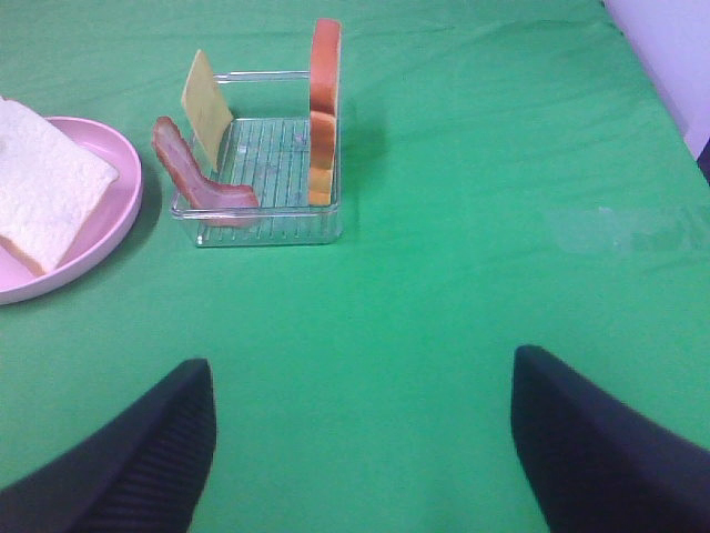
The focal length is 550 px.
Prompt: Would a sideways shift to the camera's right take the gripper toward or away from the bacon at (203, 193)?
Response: away from

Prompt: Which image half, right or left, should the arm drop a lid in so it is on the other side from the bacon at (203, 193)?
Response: right

